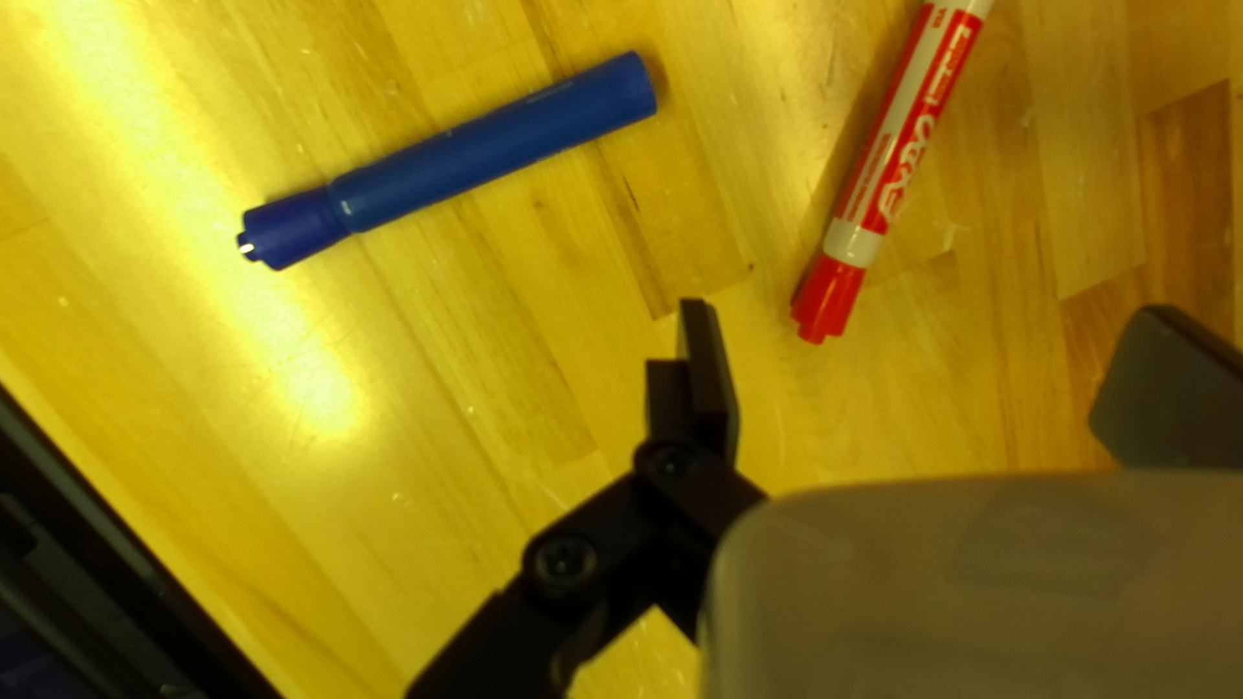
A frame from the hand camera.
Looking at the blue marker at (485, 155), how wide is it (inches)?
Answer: around 0.6 inches
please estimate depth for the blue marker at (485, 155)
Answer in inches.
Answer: around 7.3 inches
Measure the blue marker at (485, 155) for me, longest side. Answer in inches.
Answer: around 4.7 inches
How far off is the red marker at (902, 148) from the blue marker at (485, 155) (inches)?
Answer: around 4.8 inches
